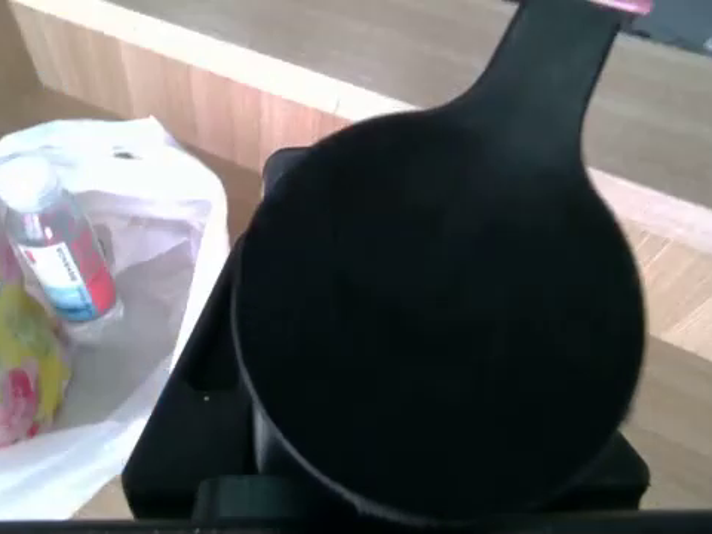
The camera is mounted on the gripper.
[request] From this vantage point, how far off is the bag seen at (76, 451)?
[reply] ~32.4 centimetres
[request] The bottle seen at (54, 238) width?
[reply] ~5.4 centimetres
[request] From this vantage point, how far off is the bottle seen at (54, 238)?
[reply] ~35.9 centimetres
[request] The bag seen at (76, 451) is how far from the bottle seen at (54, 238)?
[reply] ~15.4 centimetres
